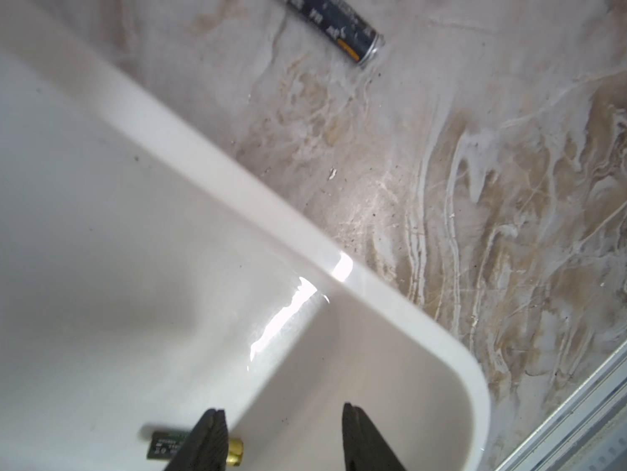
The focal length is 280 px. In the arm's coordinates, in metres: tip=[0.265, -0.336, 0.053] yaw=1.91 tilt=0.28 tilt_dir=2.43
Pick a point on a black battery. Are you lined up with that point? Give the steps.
Black battery: at (364, 46)
Where the gripper would land: (266, 351)
Gap right in the image ≈ 0.035 m
Gap up in the image ≈ 0.112 m
Image right, in the arm's axes = (cos(yaw), sin(yaw)) = (cos(1.91), sin(1.91)) = (-0.333, 0.943)
Image up, in the arm's axes = (-sin(yaw), cos(yaw)) = (-0.943, -0.333)
Move = gap right × image right + gap up × image up = 0.035 × (-0.333, 0.943) + 0.112 × (-0.943, -0.333) = (-0.117, -0.004) m
Goal = tip + move = (0.265, -0.336) + (-0.117, -0.004) = (0.148, -0.340) m
Length of the move = √((-0.117)² + (-0.004)²) = 0.117 m
Lined up (within 0.02 m)? 0.117 ≥ 0.02, so no
